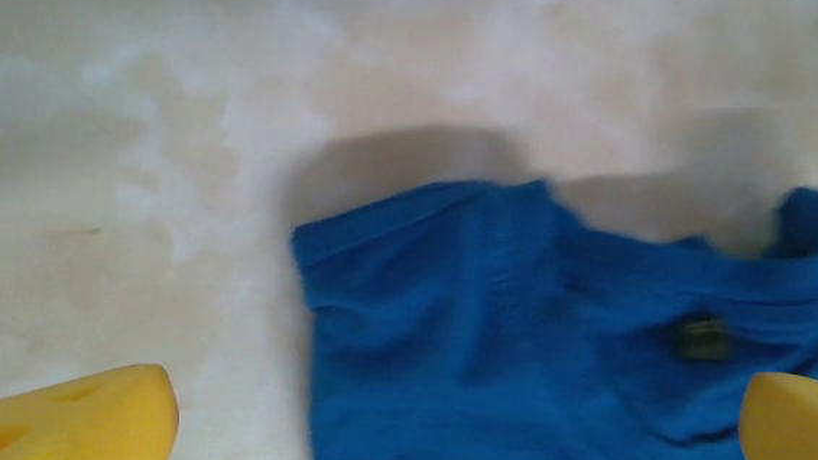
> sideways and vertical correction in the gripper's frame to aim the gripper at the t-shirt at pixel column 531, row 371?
right by 20 mm; down by 42 mm
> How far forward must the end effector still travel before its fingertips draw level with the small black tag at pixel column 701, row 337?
77 mm
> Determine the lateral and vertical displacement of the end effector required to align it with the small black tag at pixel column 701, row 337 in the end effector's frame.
right by 80 mm; down by 52 mm
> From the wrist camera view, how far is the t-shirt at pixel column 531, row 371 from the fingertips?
69 mm
